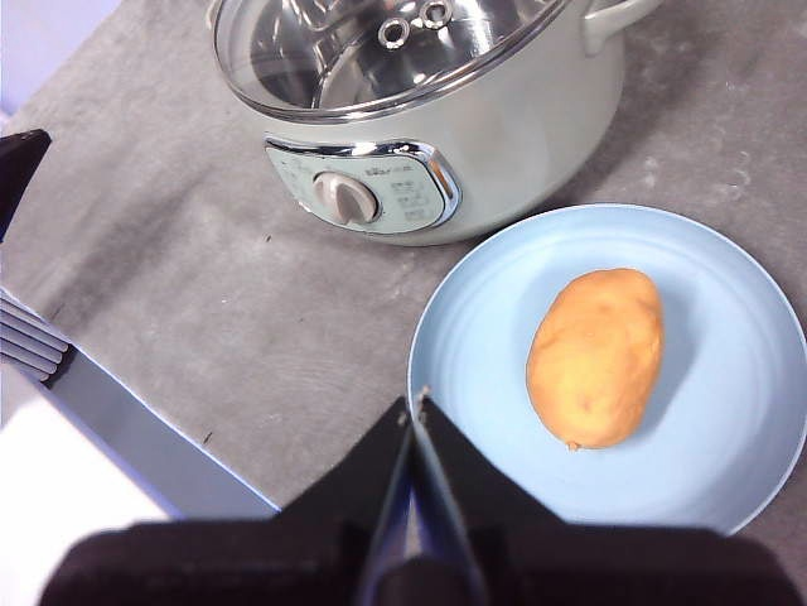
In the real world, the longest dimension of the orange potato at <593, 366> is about 9 cm.
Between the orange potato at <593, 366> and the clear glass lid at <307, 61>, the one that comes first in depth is the orange potato.
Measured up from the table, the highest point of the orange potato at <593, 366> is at 6 cm.
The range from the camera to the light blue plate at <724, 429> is 28 cm.
